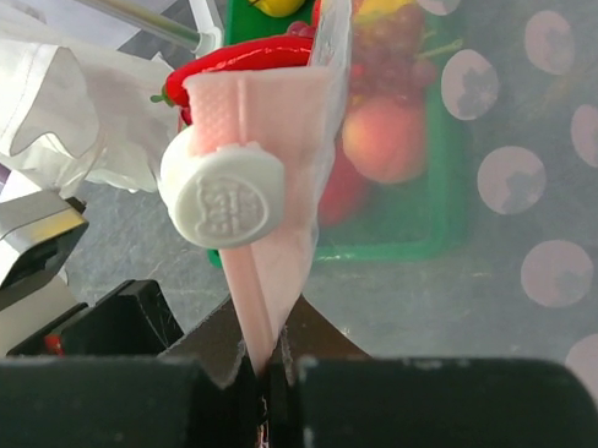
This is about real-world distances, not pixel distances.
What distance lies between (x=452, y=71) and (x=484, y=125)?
4.7cm

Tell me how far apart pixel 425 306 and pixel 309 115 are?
32.1 cm

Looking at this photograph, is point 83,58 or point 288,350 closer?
point 288,350

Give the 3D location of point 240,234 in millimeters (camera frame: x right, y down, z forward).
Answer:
(-9, 2, 75)

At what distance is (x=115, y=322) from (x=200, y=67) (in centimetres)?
20.7

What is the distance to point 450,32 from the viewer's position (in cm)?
35.2

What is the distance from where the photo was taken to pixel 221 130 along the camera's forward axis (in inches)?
2.80

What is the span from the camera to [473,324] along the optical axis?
0.344m

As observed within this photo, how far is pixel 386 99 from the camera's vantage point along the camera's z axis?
33.5 cm

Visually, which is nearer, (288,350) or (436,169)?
(288,350)

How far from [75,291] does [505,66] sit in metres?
0.751

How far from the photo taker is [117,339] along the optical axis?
0.745 ft

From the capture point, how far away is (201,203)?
71mm

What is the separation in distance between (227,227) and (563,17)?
35.5 cm

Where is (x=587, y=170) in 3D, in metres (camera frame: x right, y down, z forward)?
(0.183, -0.034, 0.310)

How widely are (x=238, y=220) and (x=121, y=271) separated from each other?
0.695m

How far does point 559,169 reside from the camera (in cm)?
32.1

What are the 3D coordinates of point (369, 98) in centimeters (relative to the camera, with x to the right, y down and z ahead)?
(5.0, -8.9, 33.8)

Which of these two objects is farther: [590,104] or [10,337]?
[590,104]

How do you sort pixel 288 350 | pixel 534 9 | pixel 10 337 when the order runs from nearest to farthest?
1. pixel 288 350
2. pixel 10 337
3. pixel 534 9

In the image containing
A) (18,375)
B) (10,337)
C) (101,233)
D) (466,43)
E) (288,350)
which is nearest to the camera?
(18,375)

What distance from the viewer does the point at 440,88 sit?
0.339 metres

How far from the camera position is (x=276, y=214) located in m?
0.074
